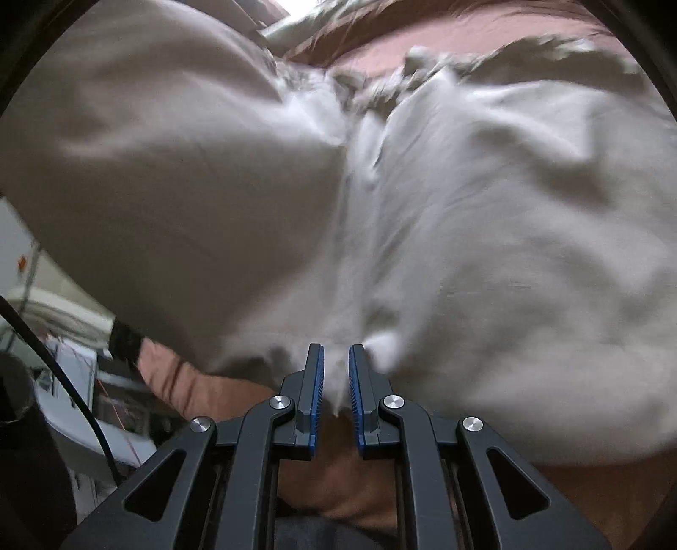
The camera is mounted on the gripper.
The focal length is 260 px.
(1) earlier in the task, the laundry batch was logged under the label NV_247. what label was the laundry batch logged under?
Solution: the laundry batch was logged under NV_247.
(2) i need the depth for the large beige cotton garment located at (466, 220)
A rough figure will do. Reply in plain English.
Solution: The distance from the camera to the large beige cotton garment located at (466, 220) is 10 cm.
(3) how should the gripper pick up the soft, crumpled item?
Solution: pinch a loose fold gently and lift slowly so it doesn't slip or snag.
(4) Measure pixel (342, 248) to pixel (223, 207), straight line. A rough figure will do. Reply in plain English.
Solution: The Euclidean distance from pixel (342, 248) to pixel (223, 207) measures 6 cm.
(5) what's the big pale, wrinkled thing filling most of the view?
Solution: a piece of fabric
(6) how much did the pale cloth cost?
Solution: can't tell from the photo
